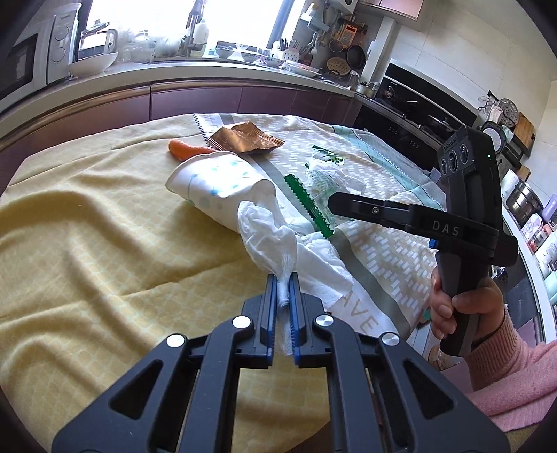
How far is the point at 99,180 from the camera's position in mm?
175

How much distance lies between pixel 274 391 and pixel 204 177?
172mm

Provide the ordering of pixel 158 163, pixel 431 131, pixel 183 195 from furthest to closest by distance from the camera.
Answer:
pixel 431 131 → pixel 158 163 → pixel 183 195

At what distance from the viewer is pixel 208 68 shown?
50.0 cm

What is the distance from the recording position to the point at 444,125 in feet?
3.700

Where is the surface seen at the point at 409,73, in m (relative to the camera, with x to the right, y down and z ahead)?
(1.122, -1.327, 1.257)

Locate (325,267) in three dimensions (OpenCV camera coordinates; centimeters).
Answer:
(2.8, 2.6, 13.2)

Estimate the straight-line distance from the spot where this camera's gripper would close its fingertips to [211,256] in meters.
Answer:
0.067

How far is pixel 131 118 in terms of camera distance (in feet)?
1.398

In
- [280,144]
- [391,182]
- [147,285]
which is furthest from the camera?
[391,182]

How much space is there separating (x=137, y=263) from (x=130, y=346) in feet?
0.214

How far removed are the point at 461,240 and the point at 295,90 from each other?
1004 millimetres

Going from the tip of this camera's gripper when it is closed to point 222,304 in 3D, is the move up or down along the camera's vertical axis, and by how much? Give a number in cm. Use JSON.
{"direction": "down", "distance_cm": 2.2}

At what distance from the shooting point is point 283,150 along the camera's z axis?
345 millimetres

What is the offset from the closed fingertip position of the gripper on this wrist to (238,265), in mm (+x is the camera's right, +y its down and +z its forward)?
(-34, -3, 39)

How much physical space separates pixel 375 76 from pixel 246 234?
2141 millimetres

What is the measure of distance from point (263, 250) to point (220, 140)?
226mm

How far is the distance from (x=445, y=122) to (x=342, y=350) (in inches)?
75.24

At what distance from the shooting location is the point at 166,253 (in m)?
0.152

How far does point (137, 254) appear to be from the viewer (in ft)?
0.461

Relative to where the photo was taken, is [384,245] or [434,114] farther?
[434,114]

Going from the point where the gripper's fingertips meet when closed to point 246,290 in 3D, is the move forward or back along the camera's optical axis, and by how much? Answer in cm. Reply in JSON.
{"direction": "forward", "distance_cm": 2.6}

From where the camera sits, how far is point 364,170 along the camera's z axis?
15.57 inches

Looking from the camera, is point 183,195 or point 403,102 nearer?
point 183,195

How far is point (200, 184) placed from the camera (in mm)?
167

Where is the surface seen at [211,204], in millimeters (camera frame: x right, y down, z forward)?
(-55, -16, 164)

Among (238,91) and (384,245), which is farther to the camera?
(238,91)
